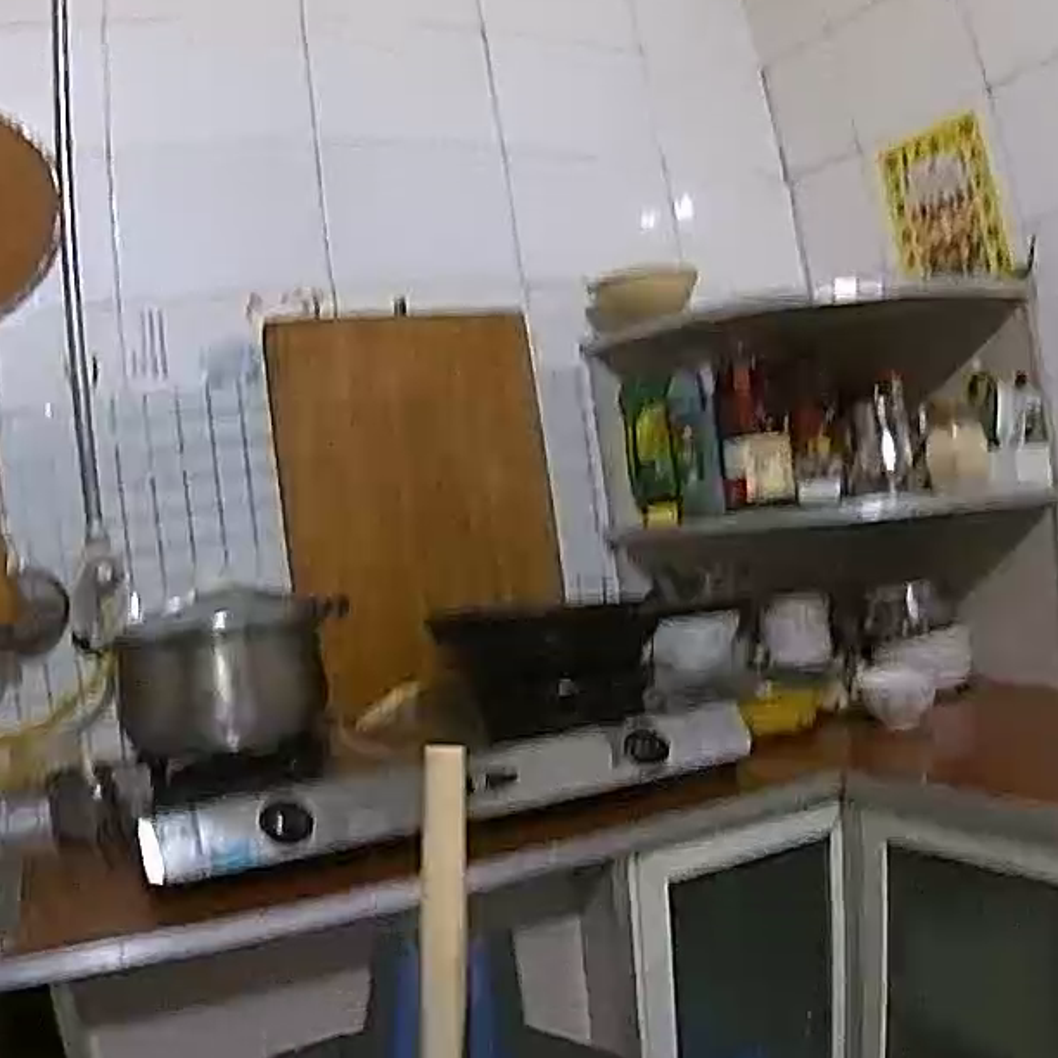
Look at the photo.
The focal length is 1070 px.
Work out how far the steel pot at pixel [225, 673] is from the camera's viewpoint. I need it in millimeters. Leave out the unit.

1123

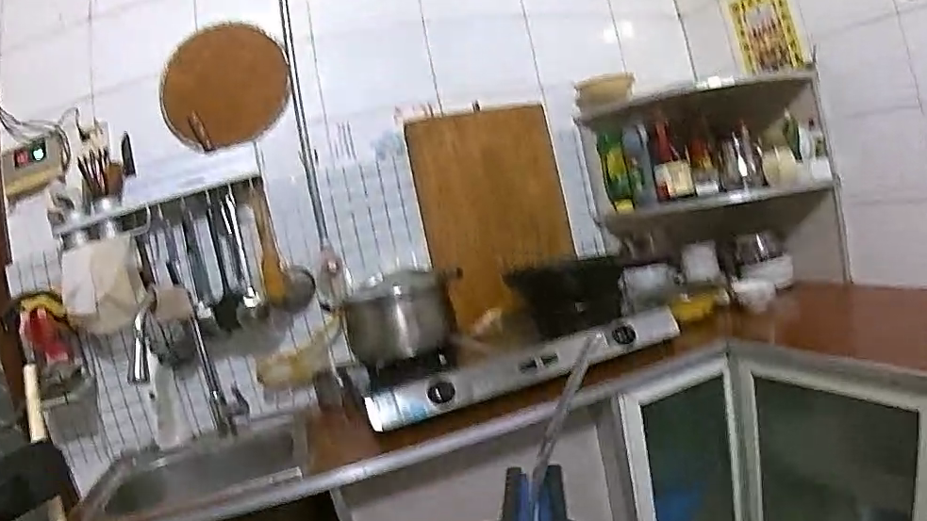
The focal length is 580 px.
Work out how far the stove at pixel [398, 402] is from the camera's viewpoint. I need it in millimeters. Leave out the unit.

1061

